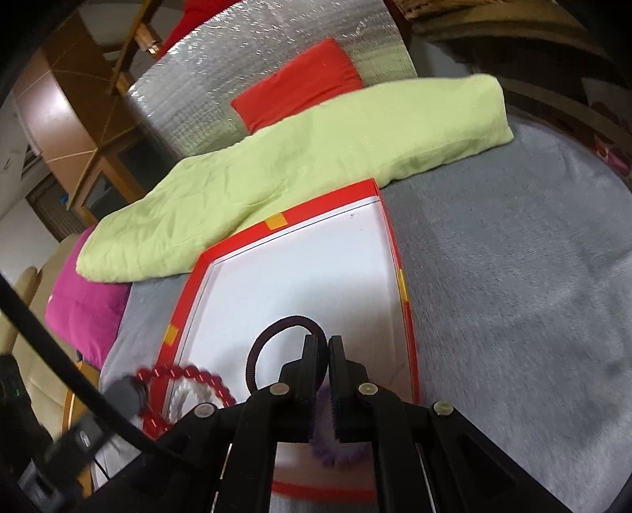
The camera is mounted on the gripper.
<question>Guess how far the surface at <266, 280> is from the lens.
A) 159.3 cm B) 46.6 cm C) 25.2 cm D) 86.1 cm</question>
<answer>C</answer>
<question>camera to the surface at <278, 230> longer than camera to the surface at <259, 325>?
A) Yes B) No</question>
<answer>A</answer>
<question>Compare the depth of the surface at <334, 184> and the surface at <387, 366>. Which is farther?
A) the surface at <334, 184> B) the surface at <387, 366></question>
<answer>A</answer>
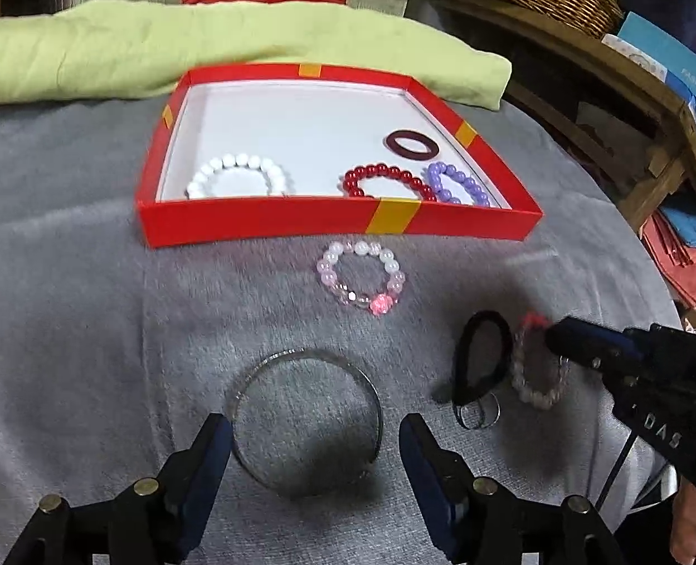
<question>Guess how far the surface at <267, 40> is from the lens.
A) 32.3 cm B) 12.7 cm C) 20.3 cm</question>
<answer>A</answer>
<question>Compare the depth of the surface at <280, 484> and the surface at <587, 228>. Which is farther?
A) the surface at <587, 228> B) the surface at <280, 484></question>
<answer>A</answer>
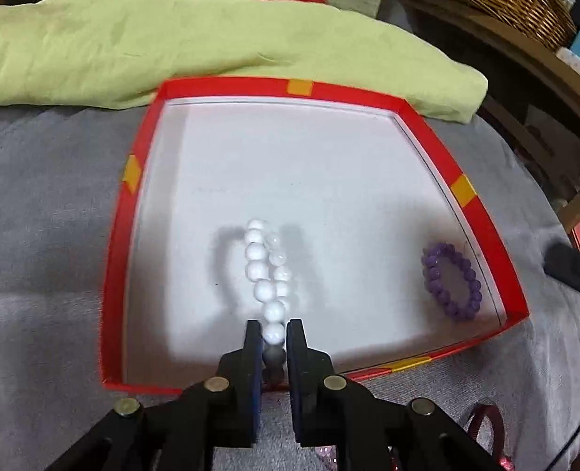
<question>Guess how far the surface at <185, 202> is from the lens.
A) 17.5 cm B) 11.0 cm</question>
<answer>A</answer>
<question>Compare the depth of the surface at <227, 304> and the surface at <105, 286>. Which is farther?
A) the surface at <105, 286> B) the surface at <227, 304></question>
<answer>B</answer>
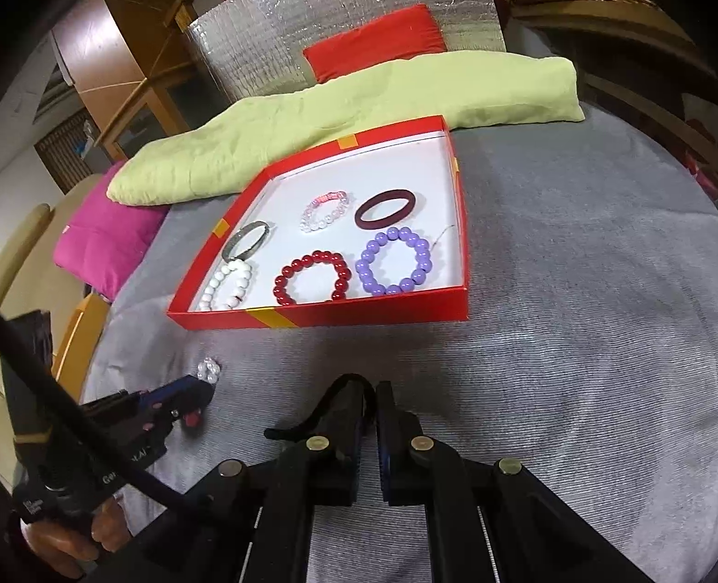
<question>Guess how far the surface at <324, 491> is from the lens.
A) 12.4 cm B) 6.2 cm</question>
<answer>B</answer>
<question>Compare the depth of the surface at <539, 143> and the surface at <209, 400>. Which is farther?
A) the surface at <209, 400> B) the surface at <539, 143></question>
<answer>B</answer>
